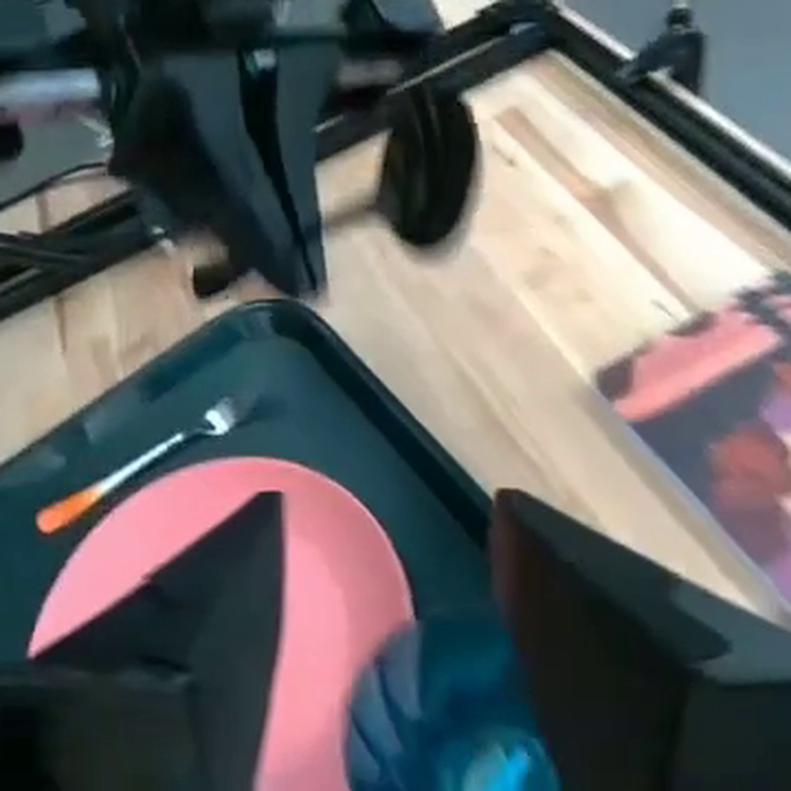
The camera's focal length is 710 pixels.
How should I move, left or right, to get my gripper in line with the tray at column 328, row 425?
left
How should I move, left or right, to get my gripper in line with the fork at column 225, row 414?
left
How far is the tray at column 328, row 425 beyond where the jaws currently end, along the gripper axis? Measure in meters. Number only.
0.378
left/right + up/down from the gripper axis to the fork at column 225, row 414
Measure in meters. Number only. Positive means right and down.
[-0.091, 0.147]
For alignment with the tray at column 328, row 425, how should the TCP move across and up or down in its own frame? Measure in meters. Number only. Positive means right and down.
[-0.013, 0.143]
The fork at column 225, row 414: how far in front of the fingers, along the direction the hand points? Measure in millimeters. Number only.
409
